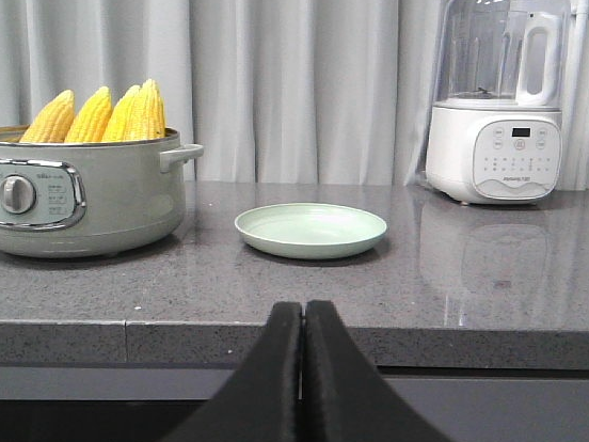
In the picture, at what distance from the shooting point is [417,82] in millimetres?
1043

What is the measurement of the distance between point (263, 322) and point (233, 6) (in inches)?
29.18

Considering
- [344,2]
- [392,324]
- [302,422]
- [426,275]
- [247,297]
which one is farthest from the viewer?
[344,2]

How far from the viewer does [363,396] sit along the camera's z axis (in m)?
0.08

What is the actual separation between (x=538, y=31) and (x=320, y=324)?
36.38 inches

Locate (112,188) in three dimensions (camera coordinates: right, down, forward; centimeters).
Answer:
(-19.8, -3.6, 58.4)

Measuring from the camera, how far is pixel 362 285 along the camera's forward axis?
0.56 m

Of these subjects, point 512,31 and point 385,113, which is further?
point 385,113

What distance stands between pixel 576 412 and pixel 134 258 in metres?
0.49

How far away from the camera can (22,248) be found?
58.4 centimetres

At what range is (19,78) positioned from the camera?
41.75 inches

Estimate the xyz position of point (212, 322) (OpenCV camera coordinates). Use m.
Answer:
(-0.072, 0.091, 0.475)

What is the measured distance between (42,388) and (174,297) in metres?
0.14

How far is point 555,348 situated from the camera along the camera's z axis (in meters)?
0.48

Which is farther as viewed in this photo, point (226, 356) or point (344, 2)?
point (344, 2)

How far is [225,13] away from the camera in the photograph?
1.02 meters

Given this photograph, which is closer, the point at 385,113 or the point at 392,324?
the point at 392,324

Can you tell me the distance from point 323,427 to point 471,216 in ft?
2.72

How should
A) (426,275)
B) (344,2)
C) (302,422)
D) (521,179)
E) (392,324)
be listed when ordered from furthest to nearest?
(344,2)
(521,179)
(426,275)
(392,324)
(302,422)

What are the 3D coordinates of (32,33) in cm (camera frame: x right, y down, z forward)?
(-49.0, -35.2, 100.2)

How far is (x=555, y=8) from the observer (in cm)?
85.7

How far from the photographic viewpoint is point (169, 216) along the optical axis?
653 millimetres

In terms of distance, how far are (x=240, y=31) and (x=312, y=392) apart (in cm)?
99.4
